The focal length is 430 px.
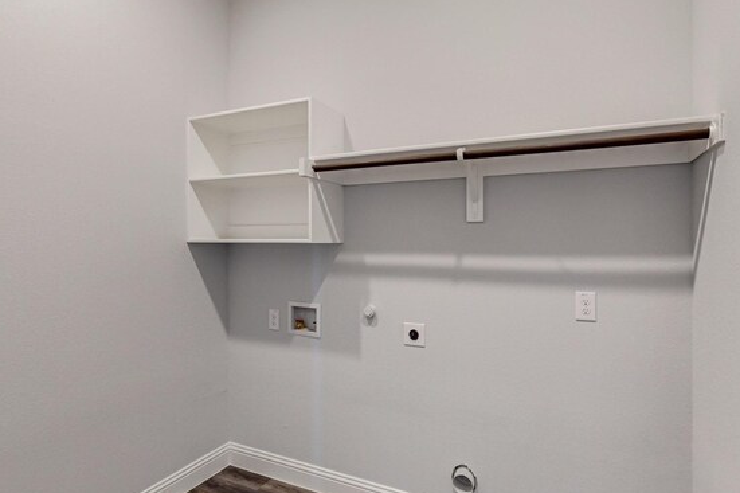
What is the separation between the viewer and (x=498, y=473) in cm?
187

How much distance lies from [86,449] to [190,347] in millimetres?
621

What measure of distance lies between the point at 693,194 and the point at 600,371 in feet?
2.40

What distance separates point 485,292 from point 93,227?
1.70 m

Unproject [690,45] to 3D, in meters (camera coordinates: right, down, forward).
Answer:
(1.15, -0.72, 1.55)

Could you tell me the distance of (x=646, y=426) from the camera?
163cm

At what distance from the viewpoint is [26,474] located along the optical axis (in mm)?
1608

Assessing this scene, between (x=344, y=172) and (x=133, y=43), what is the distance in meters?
1.15

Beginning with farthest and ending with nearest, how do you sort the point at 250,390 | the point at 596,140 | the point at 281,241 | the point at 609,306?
the point at 250,390 → the point at 281,241 → the point at 609,306 → the point at 596,140

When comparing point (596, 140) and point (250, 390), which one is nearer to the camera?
point (596, 140)

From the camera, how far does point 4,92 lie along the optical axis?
153cm

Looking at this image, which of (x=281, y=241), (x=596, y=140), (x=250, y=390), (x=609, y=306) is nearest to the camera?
(x=596, y=140)

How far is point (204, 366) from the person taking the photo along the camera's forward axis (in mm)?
2384

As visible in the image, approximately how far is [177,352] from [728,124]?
2399 mm

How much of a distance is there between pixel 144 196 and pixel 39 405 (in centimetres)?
95

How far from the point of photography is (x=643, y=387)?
1631mm

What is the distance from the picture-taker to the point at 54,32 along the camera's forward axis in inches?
65.8

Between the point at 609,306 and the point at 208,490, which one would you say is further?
the point at 208,490

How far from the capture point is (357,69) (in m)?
2.13

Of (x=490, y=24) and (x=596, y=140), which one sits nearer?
(x=596, y=140)

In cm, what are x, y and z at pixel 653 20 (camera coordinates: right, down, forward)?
(104, -83, 159)

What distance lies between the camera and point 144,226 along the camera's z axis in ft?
6.72

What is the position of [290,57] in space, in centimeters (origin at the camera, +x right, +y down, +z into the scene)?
(-43, -103, 233)
